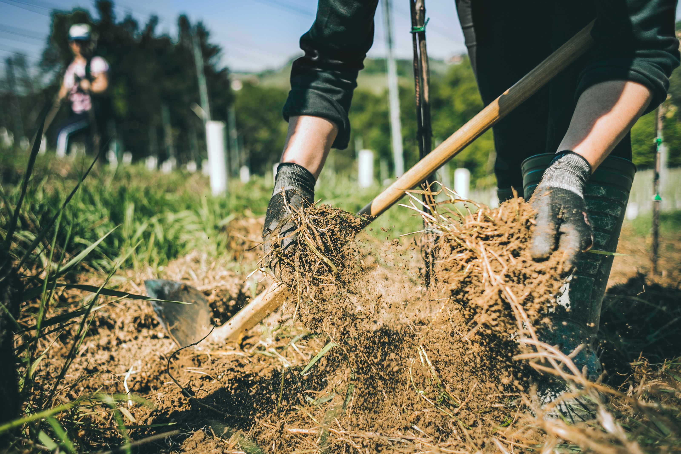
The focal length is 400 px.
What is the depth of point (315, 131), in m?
0.755
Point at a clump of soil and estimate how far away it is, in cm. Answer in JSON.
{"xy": [496, 269], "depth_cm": 56.4}
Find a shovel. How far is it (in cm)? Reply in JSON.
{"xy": [385, 199], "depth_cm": 75.6}
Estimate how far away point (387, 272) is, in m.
0.765
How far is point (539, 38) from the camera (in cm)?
85.6
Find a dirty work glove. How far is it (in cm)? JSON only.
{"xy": [562, 211], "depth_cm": 58.2}
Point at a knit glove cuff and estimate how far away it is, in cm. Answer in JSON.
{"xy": [567, 173], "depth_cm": 60.7}
